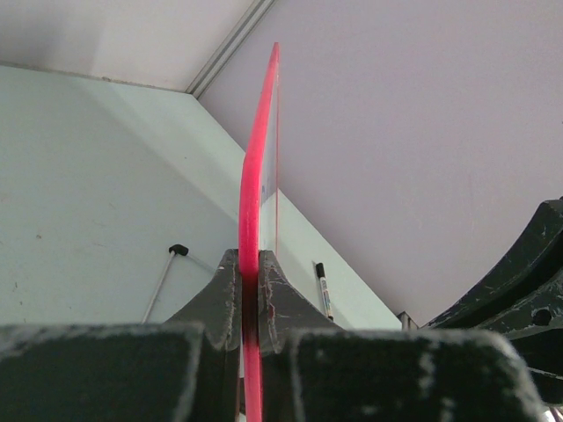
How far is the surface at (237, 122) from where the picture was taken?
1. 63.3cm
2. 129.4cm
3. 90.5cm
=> 3
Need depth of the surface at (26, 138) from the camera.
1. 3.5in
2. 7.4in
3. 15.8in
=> 3
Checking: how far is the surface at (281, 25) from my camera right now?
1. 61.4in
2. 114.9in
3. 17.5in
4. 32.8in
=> 4
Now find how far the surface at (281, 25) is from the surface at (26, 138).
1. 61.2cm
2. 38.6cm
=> 1
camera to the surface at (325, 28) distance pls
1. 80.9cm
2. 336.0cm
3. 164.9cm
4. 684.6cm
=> 1
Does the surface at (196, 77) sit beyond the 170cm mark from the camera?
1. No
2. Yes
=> 1
